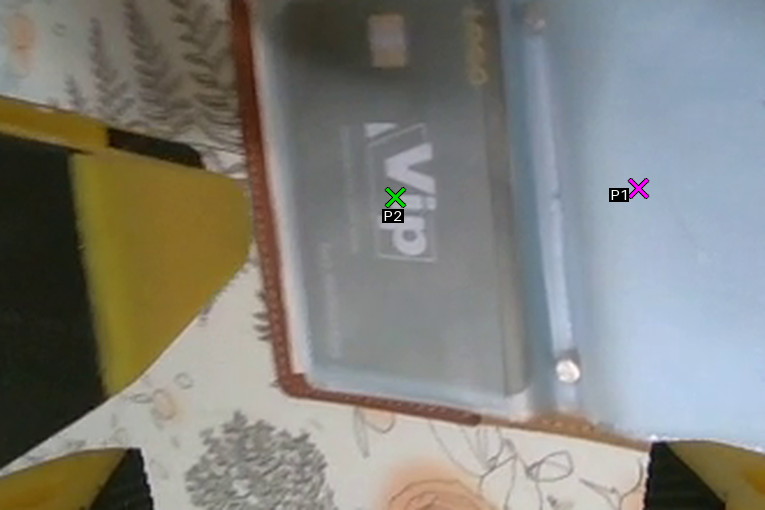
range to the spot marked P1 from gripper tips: 9.1 cm
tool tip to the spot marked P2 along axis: 10.3 cm
